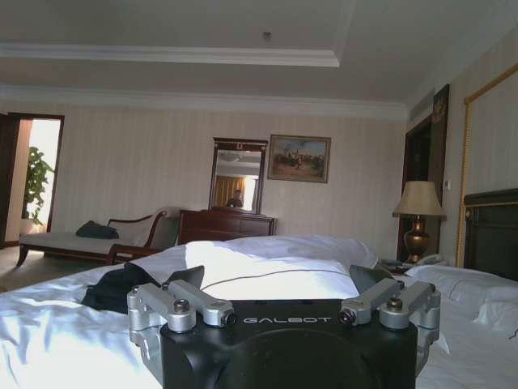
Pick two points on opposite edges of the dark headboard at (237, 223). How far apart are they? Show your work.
Real size ~ 111.2 cm
Endpoints: (179, 227), (274, 221)
Size in the image = sqrt((274 - 179)**2 + (227 - 221)**2) = 95 px
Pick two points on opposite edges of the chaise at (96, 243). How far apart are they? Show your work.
Real size ~ 182.3 cm
Endpoints: (18, 259), (176, 227)
Size in the image = sqrt((176 - 18)**2 + (259 - 227)**2) = 161 px
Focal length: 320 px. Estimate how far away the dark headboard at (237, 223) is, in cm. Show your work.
Distance = focal length * real size / size in the image = 320 * 111.2 / 95 = 374.6 cm
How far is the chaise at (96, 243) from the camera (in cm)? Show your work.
Distance = focal length * real size / size in the image = 320 * 182.3 / 161 = 362.3 cm
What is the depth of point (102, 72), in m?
3.76
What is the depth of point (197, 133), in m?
4.23
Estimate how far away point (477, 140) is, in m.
2.26
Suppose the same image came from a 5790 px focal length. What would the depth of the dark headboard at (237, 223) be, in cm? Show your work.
Distance = focal length * real size / size in the image = 5790 * 111.2 / 95 = 6777.3 cm
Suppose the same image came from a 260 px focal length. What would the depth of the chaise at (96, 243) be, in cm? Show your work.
Distance = focal length * real size / size in the image = 260 * 182.3 / 161 = 294.4 cm
